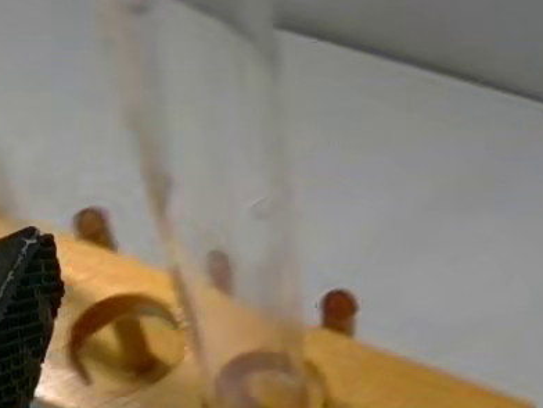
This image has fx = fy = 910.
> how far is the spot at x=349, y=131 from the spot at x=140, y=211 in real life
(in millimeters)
83 millimeters or so.
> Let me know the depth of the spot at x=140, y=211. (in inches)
Roughly 12.4 inches from the viewpoint.
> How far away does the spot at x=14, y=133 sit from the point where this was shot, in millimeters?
It's 347 millimeters away.
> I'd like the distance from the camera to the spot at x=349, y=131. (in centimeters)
It's 33.9 centimeters away.
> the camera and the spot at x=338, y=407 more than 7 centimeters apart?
Yes.
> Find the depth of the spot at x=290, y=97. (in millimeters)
Somewhere near 353 millimeters.
